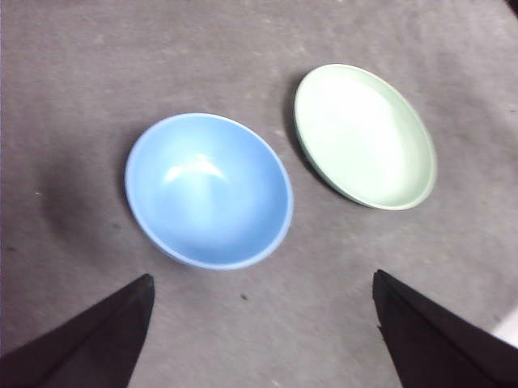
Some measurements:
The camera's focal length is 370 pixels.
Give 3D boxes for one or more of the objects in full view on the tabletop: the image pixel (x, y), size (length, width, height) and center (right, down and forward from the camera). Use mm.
1. blue bowl: [207, 190]; [137, 133, 54]; [-44, 4, 323] mm

